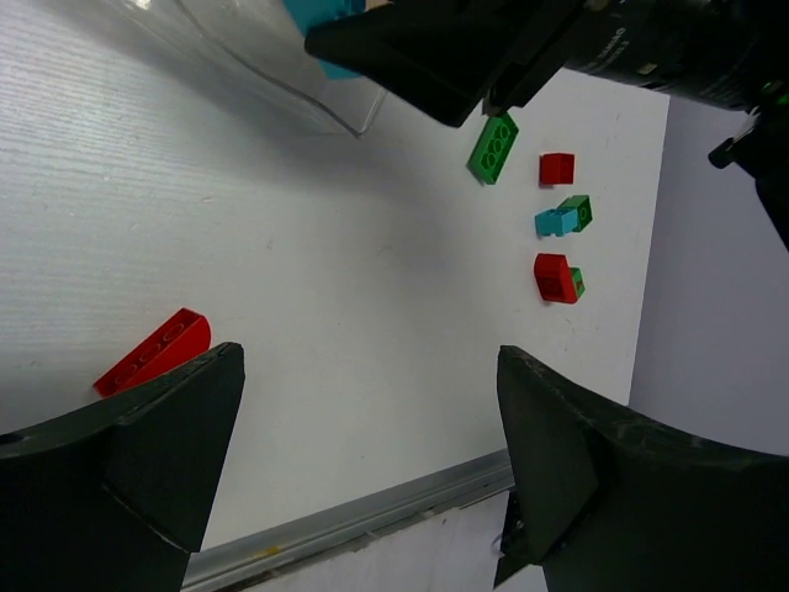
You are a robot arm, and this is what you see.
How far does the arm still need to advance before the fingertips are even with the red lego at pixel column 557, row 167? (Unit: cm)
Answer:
34.3 centimetres
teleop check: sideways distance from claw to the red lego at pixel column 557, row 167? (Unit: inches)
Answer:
right by 7.1 inches
